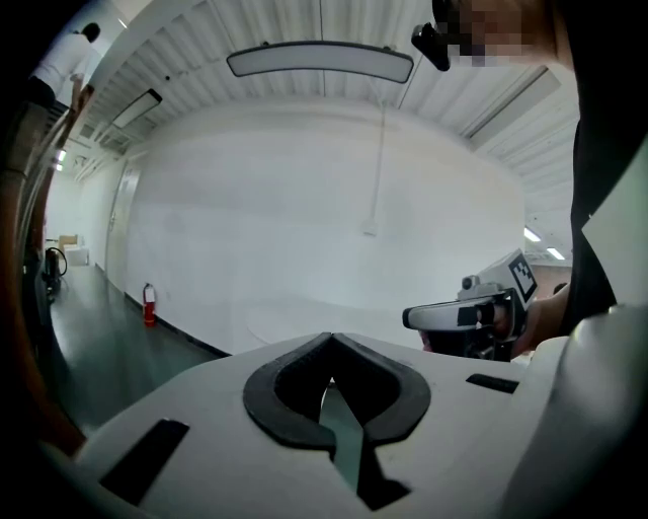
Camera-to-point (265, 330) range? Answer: About 53.5 centimetres from the camera.
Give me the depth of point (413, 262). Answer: It's 101.1 centimetres away.
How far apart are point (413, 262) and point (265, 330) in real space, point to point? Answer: It comes to 101.5 centimetres.
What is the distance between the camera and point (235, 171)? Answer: Close to 103.1 centimetres.
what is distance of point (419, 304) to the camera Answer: Maybe 101.1 centimetres.
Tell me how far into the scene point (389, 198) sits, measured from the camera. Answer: It's 100.6 centimetres away.
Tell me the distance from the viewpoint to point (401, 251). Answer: About 101.3 centimetres from the camera.
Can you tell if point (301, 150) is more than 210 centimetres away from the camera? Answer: no
